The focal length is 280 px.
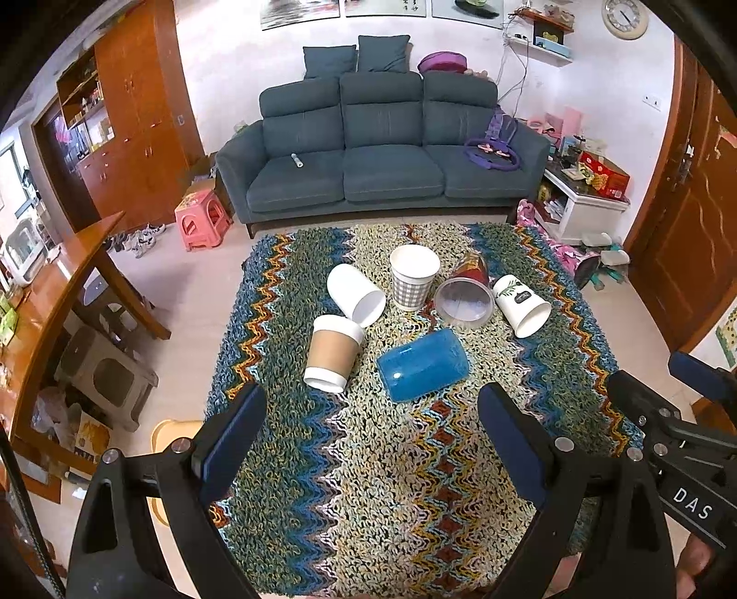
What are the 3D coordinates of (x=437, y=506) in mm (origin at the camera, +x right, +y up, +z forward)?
(76, -221, 254)

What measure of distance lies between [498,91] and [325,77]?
4.383ft

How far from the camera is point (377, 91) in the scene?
4.922 ft

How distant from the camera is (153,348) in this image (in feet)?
3.90

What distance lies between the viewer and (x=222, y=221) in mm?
1746

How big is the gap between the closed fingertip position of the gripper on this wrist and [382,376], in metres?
0.20

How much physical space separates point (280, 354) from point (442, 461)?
0.871ft

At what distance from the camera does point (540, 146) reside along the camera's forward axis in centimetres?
129.4

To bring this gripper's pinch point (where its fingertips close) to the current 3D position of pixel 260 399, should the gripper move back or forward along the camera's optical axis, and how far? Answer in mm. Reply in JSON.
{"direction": "back", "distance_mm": 28}

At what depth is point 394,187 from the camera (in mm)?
1444

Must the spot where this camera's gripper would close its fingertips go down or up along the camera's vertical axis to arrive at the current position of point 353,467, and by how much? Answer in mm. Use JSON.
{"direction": "down", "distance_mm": 150}

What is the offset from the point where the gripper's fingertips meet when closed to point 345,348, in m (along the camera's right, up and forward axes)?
(-0.029, -0.014, 0.212)

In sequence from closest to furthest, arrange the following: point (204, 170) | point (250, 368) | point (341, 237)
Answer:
point (250, 368)
point (341, 237)
point (204, 170)

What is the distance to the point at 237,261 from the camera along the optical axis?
1.59 meters

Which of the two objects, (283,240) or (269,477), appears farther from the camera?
(283,240)

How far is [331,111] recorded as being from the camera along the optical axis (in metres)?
1.61

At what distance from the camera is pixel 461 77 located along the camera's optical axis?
4.661ft

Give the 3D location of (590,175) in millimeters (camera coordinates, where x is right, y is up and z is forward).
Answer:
(1420, 853, 1252)

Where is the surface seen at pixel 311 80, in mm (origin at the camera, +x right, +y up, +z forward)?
(-399, 1566, 1454)

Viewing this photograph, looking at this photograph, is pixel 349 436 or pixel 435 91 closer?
pixel 349 436

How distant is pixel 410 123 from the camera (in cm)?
166.5

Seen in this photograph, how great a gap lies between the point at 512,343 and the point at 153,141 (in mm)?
2565

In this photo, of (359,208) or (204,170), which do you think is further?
(204,170)

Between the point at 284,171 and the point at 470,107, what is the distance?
138.0 centimetres

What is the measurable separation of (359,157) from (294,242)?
134.4 centimetres

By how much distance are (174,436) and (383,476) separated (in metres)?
0.54

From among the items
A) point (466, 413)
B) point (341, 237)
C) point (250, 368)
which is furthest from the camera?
point (341, 237)
